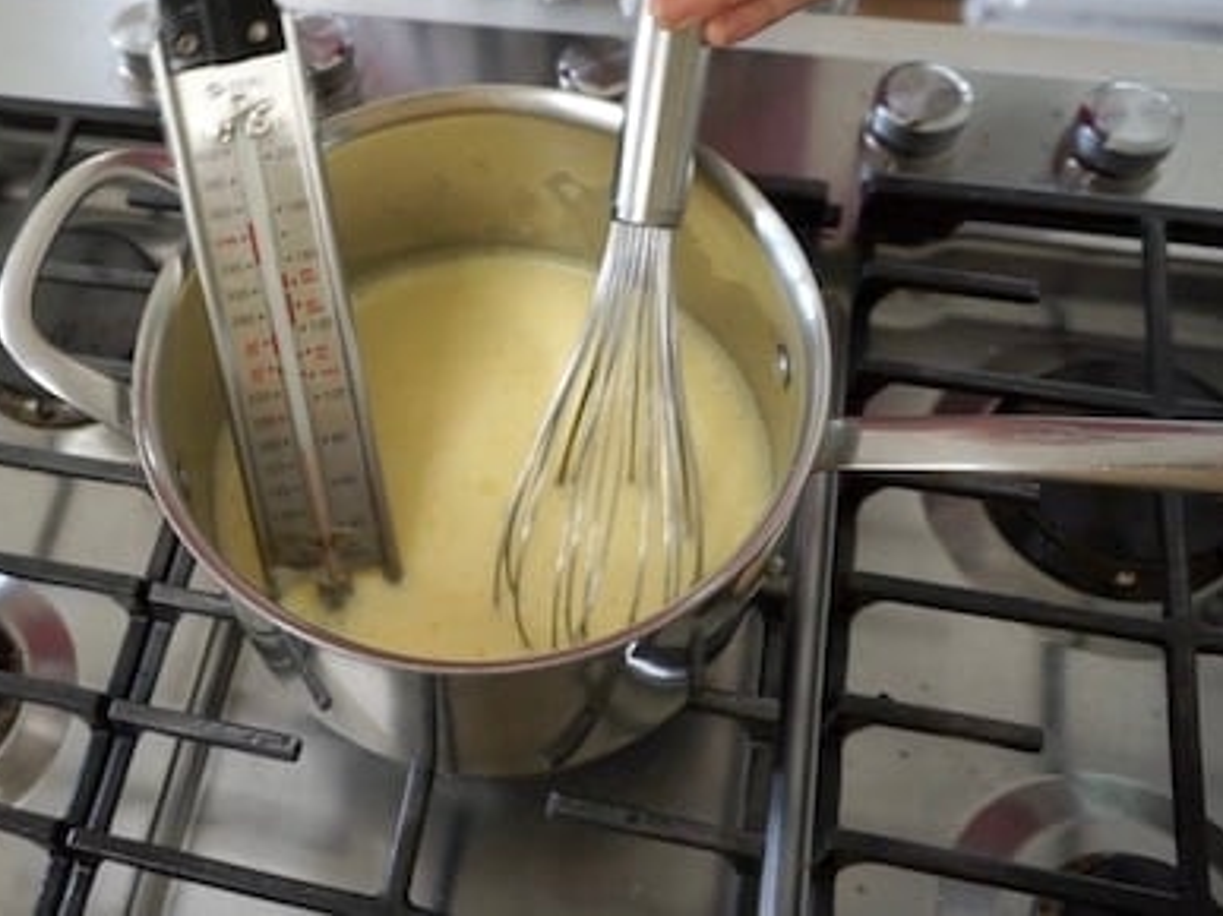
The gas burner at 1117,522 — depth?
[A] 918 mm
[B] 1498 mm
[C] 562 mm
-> C
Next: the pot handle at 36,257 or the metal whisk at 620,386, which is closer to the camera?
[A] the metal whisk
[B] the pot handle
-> B
